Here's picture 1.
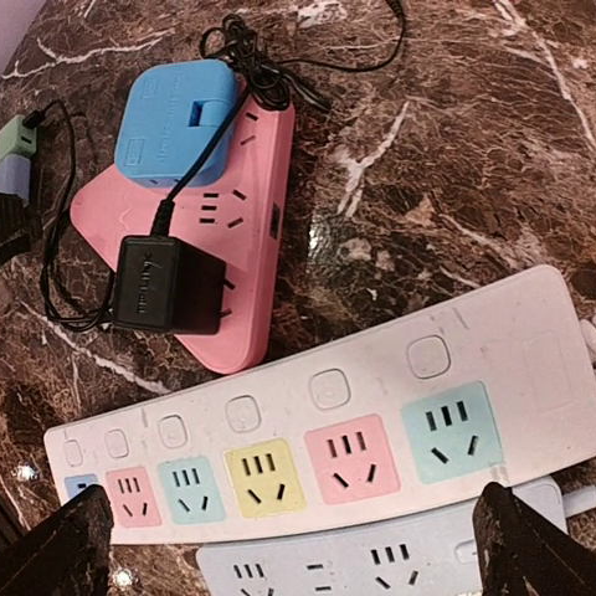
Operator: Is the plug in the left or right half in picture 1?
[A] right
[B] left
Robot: B
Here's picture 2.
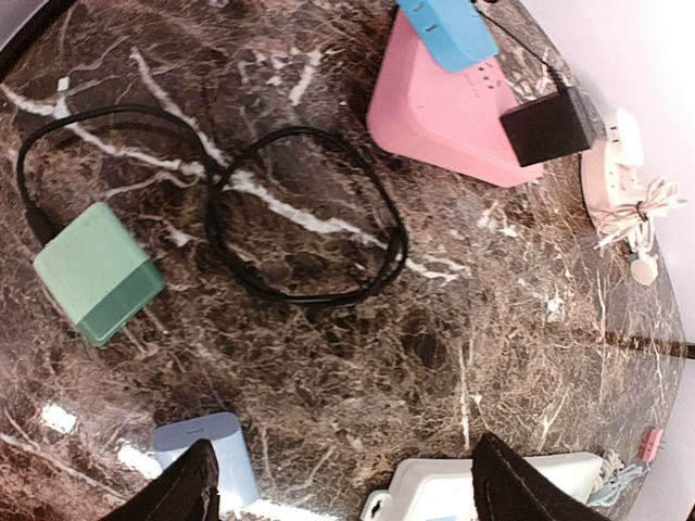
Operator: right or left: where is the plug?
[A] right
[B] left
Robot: B
